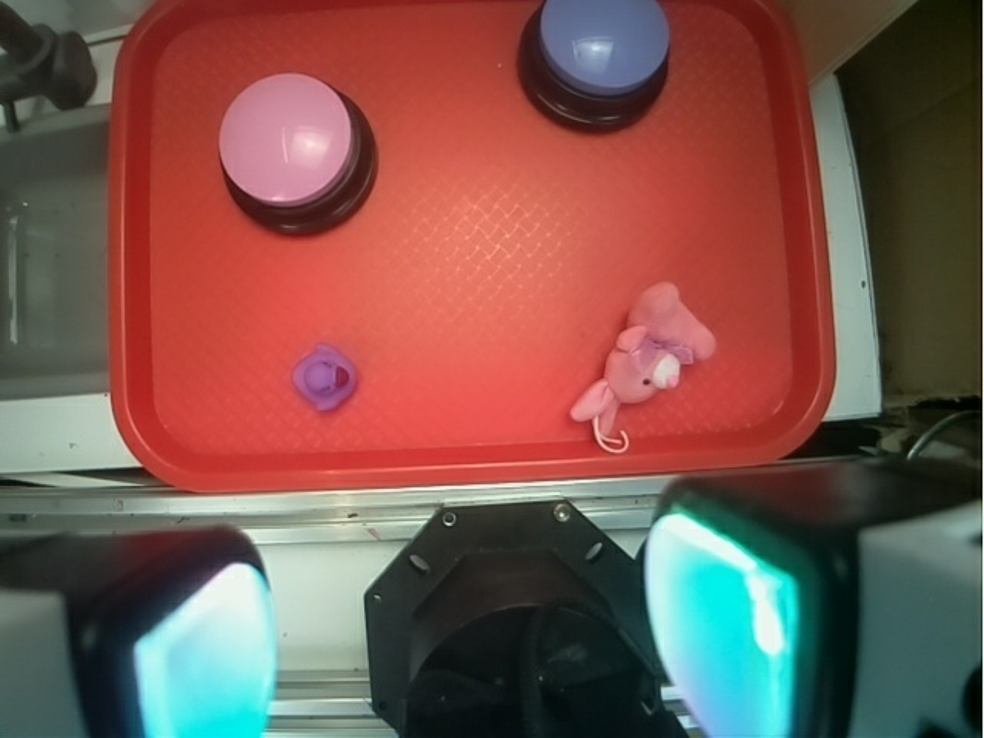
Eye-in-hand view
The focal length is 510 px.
the purple button at (285, 134) grip opening:
7.2 centimetres.
the purple button at (285, 134) z-depth:
27.2 centimetres.
